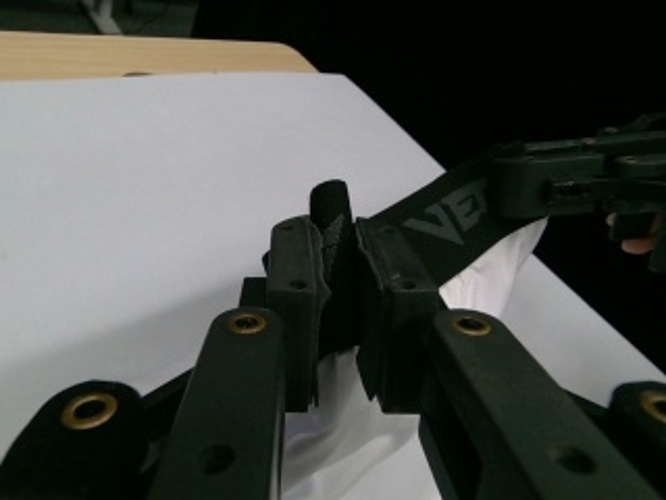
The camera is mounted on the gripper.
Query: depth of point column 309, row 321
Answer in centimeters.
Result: 8.0 cm.
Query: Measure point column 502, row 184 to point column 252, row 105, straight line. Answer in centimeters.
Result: That's roughly 29.4 cm.
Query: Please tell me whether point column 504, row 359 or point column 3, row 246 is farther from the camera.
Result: Point column 3, row 246 is the more distant one.
